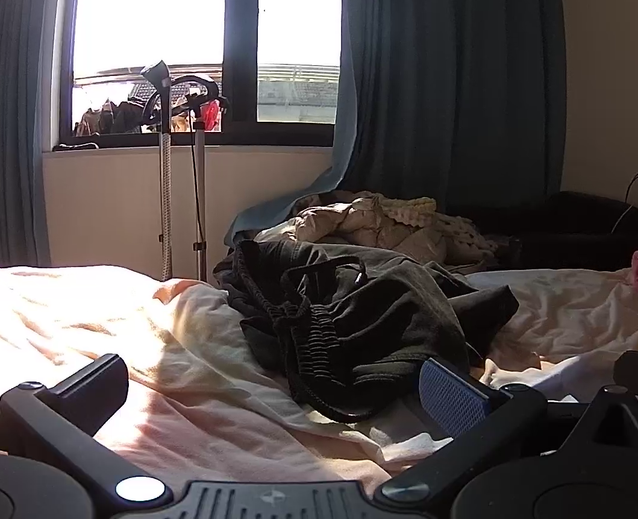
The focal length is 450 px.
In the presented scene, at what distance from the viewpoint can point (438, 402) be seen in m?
0.126

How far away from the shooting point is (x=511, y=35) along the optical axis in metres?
1.800

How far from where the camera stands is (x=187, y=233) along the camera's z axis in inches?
65.39

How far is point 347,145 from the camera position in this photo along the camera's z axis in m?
1.712

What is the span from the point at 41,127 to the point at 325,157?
1211 mm

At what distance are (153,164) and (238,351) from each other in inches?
55.55

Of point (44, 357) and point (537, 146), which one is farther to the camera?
point (537, 146)

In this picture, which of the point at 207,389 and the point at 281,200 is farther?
the point at 281,200

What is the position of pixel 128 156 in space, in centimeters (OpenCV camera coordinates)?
(-76.2, -41.7, 167.6)

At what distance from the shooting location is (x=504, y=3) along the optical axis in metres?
1.750

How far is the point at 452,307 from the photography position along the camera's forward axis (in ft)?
1.738

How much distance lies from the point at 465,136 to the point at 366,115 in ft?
1.589

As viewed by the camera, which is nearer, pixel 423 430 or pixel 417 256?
pixel 423 430

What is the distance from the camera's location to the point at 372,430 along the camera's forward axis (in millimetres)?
389

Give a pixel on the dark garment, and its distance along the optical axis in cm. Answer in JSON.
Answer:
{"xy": [369, 319], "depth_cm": 49.2}

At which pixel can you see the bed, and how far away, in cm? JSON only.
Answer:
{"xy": [50, 331], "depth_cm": 46.2}

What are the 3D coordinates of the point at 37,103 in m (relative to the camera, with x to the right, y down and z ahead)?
(-1.114, -0.628, 1.472)

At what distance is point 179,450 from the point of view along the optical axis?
1.084 ft

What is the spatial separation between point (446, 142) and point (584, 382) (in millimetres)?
1508
